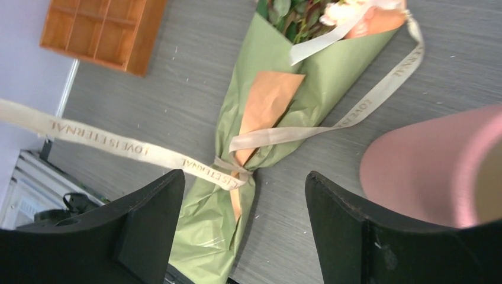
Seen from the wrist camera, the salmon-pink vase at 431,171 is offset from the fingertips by 0.100 metres to the right.
